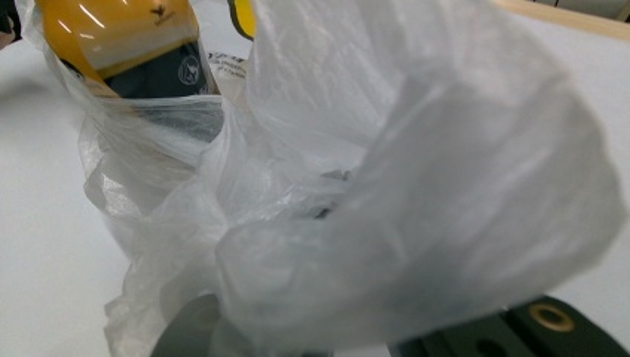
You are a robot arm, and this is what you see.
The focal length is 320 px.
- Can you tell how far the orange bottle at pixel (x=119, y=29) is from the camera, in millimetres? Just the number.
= 123
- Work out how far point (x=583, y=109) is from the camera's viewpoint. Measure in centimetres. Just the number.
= 24
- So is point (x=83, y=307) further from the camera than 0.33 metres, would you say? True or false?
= false
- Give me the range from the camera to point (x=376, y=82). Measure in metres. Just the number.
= 0.26
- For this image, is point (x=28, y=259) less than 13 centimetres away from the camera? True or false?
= false
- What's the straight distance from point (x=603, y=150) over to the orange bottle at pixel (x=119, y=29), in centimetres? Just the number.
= 28
